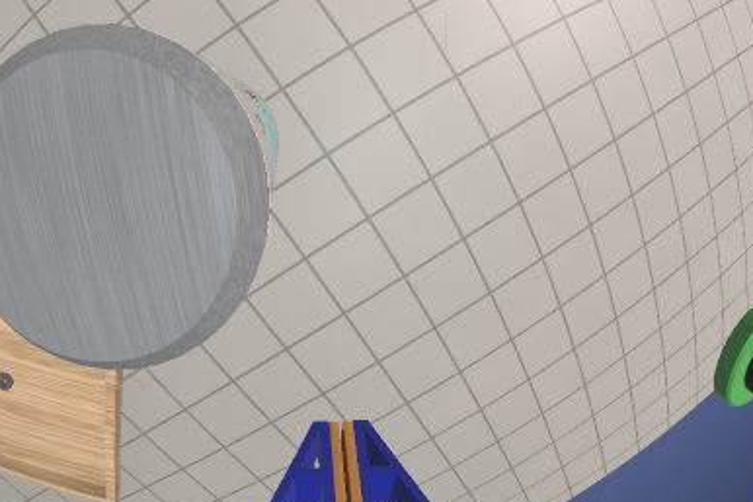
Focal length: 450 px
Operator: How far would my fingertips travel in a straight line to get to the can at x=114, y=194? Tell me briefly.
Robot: My estimate: 7.4 centimetres.
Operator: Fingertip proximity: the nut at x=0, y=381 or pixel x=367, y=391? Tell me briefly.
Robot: That's pixel x=367, y=391.
